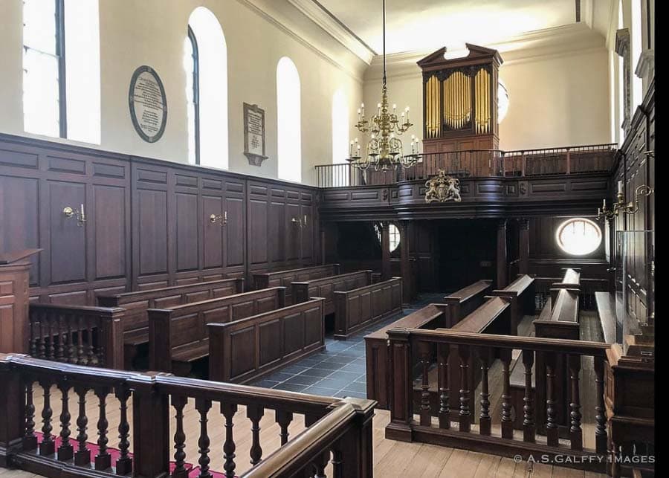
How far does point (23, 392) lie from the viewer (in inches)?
142

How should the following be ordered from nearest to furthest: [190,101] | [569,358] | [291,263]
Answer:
[569,358] → [190,101] → [291,263]

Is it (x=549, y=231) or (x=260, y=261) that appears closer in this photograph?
(x=260, y=261)

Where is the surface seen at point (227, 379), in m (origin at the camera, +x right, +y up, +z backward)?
(-1.26, -1.65, -5.90)

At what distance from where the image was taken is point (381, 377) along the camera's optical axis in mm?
4949

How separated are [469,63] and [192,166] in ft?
28.9

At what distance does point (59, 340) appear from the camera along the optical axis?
5.68 meters

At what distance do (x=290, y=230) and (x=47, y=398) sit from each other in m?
9.91

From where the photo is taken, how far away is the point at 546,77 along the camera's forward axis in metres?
15.7

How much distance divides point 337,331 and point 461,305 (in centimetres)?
283

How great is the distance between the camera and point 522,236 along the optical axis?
12.5 meters

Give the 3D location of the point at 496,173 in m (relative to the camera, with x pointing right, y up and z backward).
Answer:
(4.40, 1.78, -13.63)

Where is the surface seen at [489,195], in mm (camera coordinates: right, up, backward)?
(3784, 1071, -12242)

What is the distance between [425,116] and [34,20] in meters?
10.4

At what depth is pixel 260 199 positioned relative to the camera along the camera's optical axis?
1212cm

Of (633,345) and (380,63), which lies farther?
(380,63)

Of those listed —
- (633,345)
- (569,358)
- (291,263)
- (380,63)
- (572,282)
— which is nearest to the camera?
(633,345)

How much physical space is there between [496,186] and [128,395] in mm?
10806

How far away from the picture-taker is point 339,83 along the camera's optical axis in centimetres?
1648

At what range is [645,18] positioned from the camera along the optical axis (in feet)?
18.8

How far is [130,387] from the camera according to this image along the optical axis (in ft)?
10.2

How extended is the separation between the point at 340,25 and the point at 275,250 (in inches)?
277
